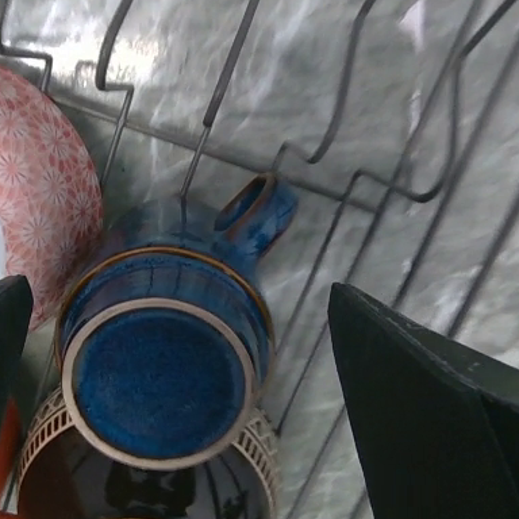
Operator: Compared with the right side of the image, does the left side show more or less of the blue cup at (164, 337)?
Robot: More
Operator: Which half of the picture would contain the blue cup at (164, 337), right or left, after a flip that keeps the top and bottom edges where they are?
Robot: Right
